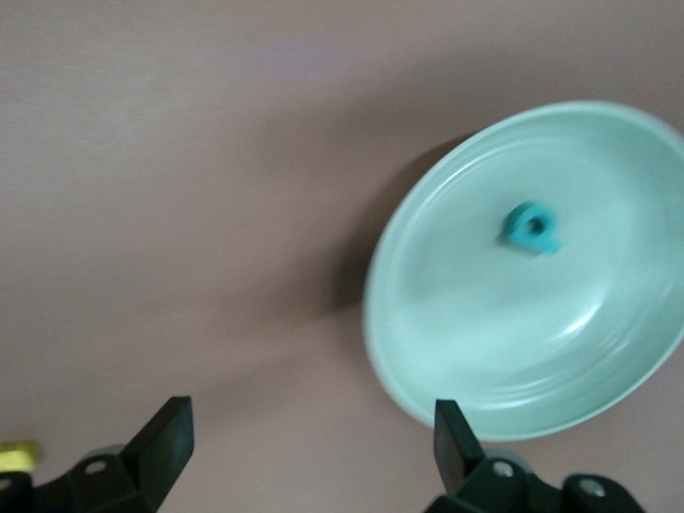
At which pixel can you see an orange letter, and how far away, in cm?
No orange letter visible
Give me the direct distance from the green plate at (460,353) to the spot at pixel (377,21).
19 centimetres
